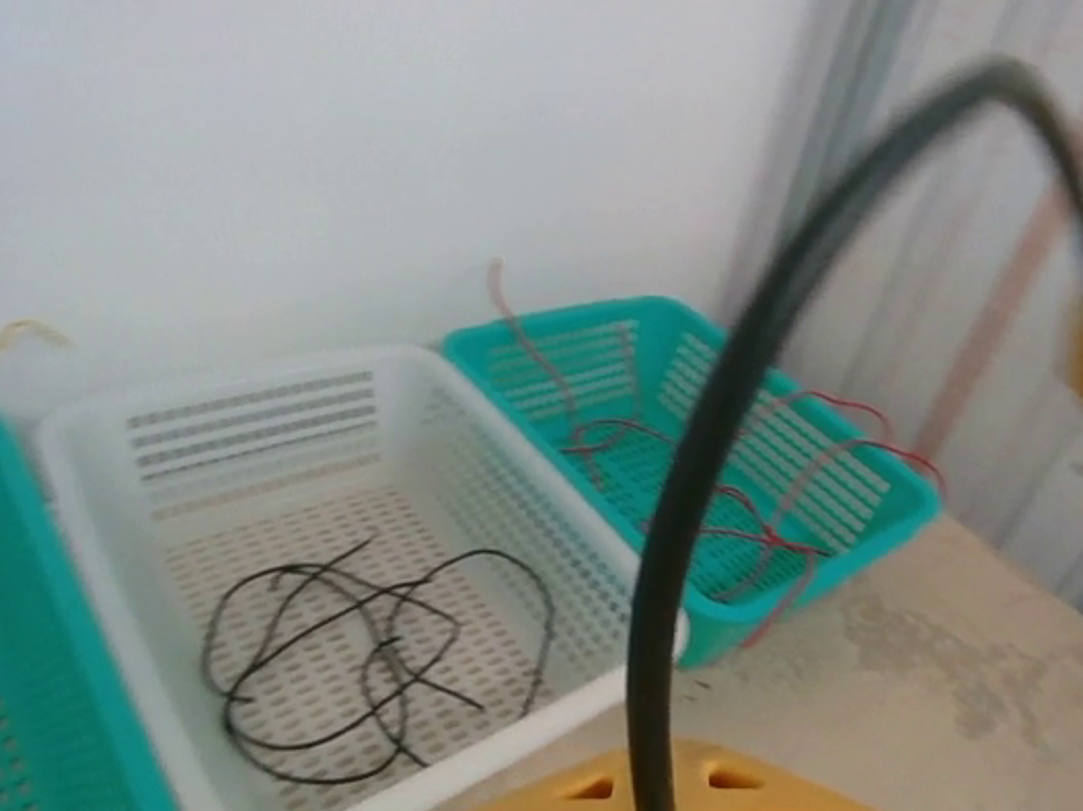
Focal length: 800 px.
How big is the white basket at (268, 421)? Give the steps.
Actual size ≈ 26.7 cm
Edges: (122, 668), (563, 477)
Size in the image = √((563 - 122)² + (668 - 477)²) = 481 px
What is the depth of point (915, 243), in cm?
81.9
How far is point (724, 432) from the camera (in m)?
0.058
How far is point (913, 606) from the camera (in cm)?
67.9
